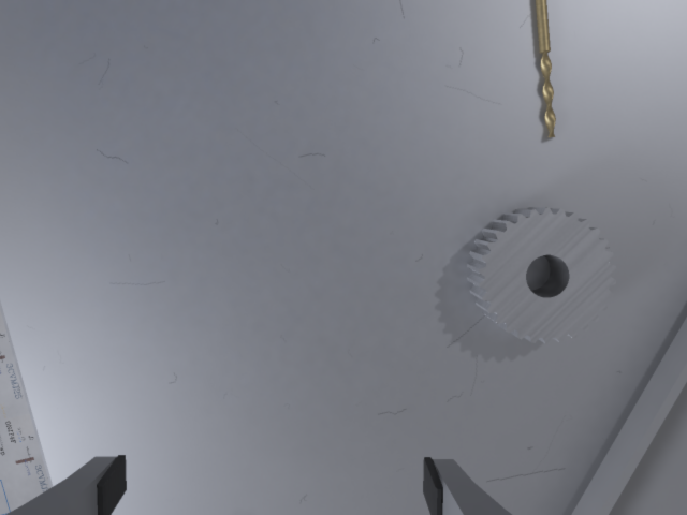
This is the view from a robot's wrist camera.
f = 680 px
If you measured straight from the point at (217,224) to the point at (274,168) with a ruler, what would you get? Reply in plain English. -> Going straight from the point at (217,224) to the point at (274,168) covers 2.8 centimeters.
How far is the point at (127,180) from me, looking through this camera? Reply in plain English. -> Judging by eye, the point at (127,180) is 23.5 centimeters from the camera.
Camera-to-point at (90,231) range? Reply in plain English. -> The depth at the point at (90,231) is 23.6 centimeters.
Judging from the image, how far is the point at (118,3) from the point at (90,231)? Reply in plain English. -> The direct distance between the point at (118,3) and the point at (90,231) works out to 7.9 centimeters.
